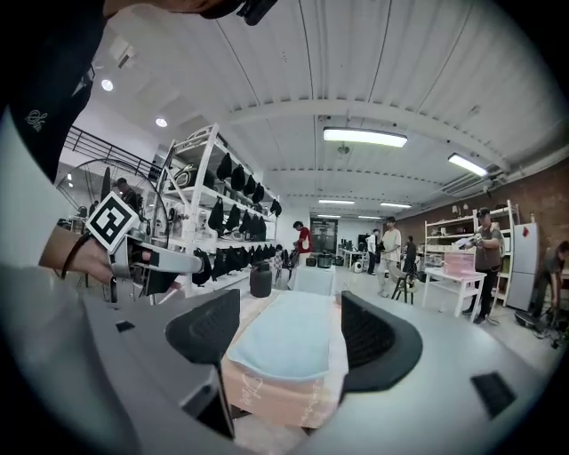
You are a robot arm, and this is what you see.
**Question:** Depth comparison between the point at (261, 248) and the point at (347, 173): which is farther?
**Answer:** The point at (347, 173).

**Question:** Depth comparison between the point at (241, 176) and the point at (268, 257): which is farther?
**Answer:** The point at (268, 257).

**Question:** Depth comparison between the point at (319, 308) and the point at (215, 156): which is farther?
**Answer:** The point at (215, 156).

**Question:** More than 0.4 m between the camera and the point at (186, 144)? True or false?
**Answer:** True.

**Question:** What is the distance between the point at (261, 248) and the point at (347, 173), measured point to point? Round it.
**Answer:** 2.8 m.

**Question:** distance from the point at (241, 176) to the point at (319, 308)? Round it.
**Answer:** 1.3 m.

